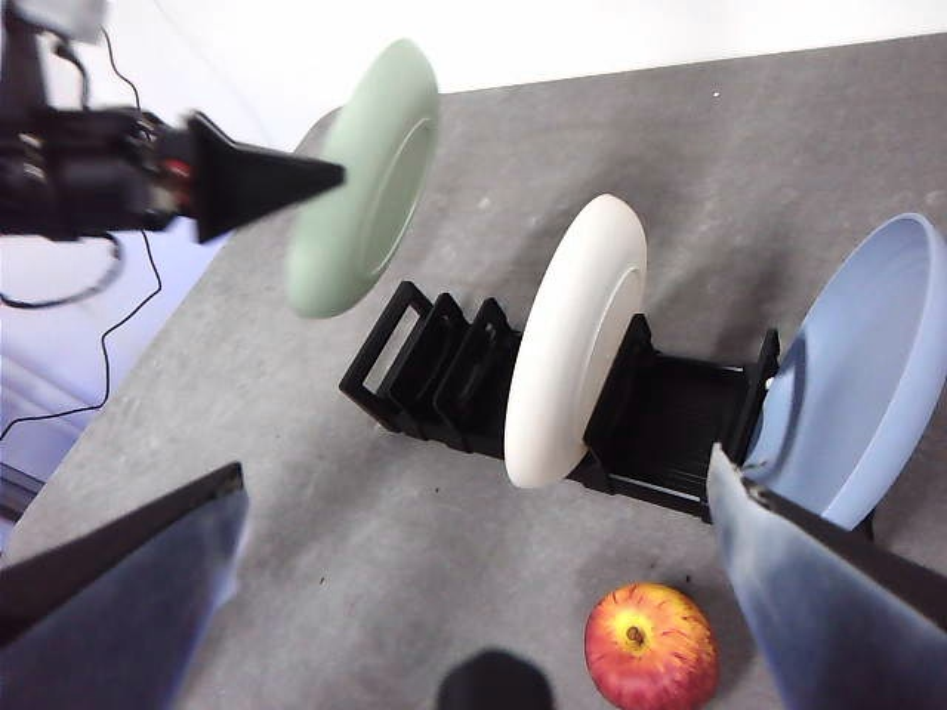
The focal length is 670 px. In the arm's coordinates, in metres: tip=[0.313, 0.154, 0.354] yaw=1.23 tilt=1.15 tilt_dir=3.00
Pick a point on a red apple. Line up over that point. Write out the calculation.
Red apple: at (648, 648)
Spot straight below the gripper: below the image
Error right in the image ~ 0.036 m
Error up in the image ~ -0.052 m, ignoring height (the point only appears above the landing spot because of the viewpoint)
Image right, in the arm's axes = (cos(yaw), sin(yaw)) = (cos(1.23), sin(1.23)) = (0.334, 0.942)
Image up, in the arm's axes = (-sin(yaw), cos(yaw)) = (-0.942, 0.334)
Move = error right * image right + error up * image up = 0.036 * (0.334, 0.942) + (-0.052) * (-0.942, 0.334) = (0.061, 0.017) m
Goal = tip + move = (0.313, 0.154) + (0.061, 0.017) = (0.374, 0.171) m
Length of the move = sqrt(0.061**2 + 0.017**2) = 0.063 m
Lined up to begin with (within 0.02 m)? 0.063 >= 0.02, so no
